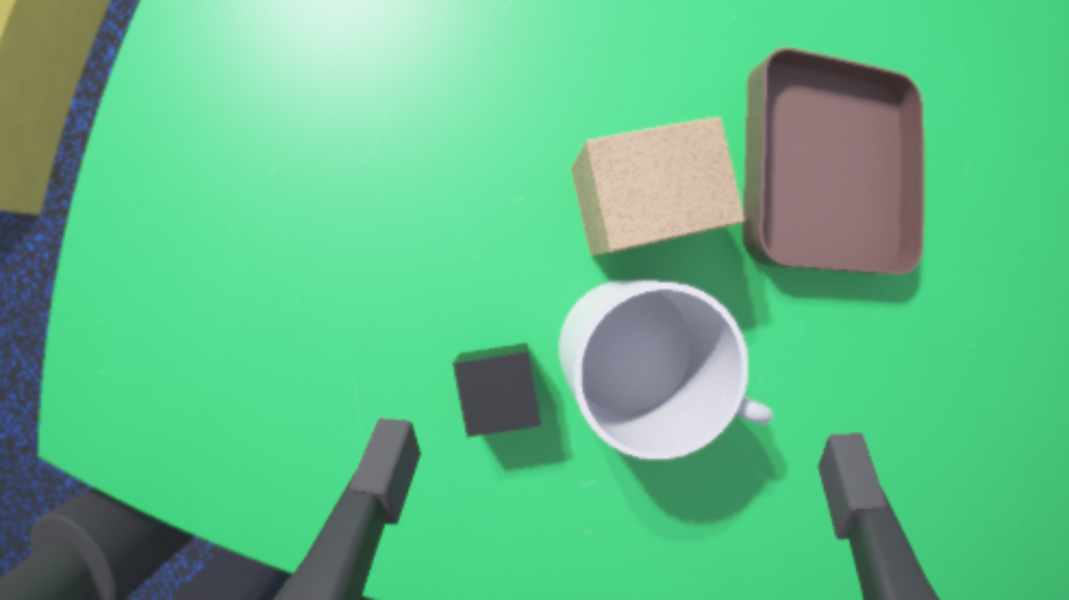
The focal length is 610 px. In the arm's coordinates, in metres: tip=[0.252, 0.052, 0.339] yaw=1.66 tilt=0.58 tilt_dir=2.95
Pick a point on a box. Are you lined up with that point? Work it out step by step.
Box: at (655, 185)
Spot straight below the gripper: (548, 331)
Offset right in the picture ≈ 0.043 m
Offset up in the picture ≈ 0.078 m
Picture right, in the arm's axes = (cos(yaw), sin(yaw)) = (cos(1.66), sin(1.66)) = (-0.089, 0.996)
Picture up, in the arm's axes = (-sin(yaw), cos(yaw)) = (-0.996, -0.089)
Move = offset right × picture right + offset up × picture up = 0.043 × (-0.089, 0.996) + 0.078 × (-0.996, -0.089) = (-0.082, 0.036) m
Goal = tip + move = (0.252, 0.052) + (-0.082, 0.036) = (0.170, 0.088) m
Distance to move = √((-0.082)² + 0.036²) = 0.090 m
Lined up (within 0.02 m)? 0.090 ≥ 0.02, so no
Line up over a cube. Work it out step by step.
Cube: at (496, 390)
Spot straight below the gripper: (548, 331)
Offset right in the picture ≈ -0.031 m
Offset up in the picture ≈ -0.028 m
Picture right, in the arm's axes = (cos(yaw), sin(yaw)) = (cos(1.66), sin(1.66)) = (-0.089, 0.996)
Picture up, in the arm's axes = (-sin(yaw), cos(yaw)) = (-0.996, -0.089)
Move = offset right × picture right + offset up × picture up = -0.031 × (-0.089, 0.996) + (-0.028) × (-0.996, -0.089) = (0.031, -0.028) m
Goal = tip + move = (0.252, 0.052) + (0.031, -0.028) = (0.283, 0.024) m
Distance to move = √(0.031² + (-0.028)²) = 0.042 m
Lined up before the move (within 0.02 m)? 0.042 ≥ 0.02, so no
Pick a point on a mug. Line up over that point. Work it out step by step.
Mug: at (657, 368)
Spot straight below the gripper: (548, 331)
Offset right in the picture ≈ 0.066 m
Offset up in the picture ≈ -0.022 m
Picture right, in the arm's axes = (cos(yaw), sin(yaw)) = (cos(1.66), sin(1.66)) = (-0.089, 0.996)
Picture up, in the arm's axes = (-sin(yaw), cos(yaw)) = (-0.996, -0.089)
Move = offset right × picture right + offset up × picture up = 0.066 × (-0.089, 0.996) + (-0.022) × (-0.996, -0.089) = (0.016, 0.068) m
Goal = tip + move = (0.252, 0.052) + (0.016, 0.068) = (0.268, 0.120) m
Distance to move = √(0.016² + 0.068²) = 0.070 m
Lined up before the move (within 0.02 m)? 0.070 ≥ 0.02, so no
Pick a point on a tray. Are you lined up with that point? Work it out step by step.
Tray: at (833, 166)
Spot straight below the gripper: (548, 331)
Offset right in the picture ≈ 0.186 m
Offset up in the picture ≈ 0.114 m
Picture right, in the arm's axes = (cos(yaw), sin(yaw)) = (cos(1.66), sin(1.66)) = (-0.089, 0.996)
Picture up, in the arm's axes = (-sin(yaw), cos(yaw)) = (-0.996, -0.089)
Move = offset right × picture right + offset up × picture up = 0.186 × (-0.089, 0.996) + 0.114 × (-0.996, -0.089) = (-0.130, 0.175) m
Goal = tip + move = (0.252, 0.052) + (-0.130, 0.175) = (0.122, 0.227) m
Distance to move = √((-0.130)² + 0.175²) = 0.218 m
Lined up (within 0.02 m)? 0.218 ≥ 0.02, so no
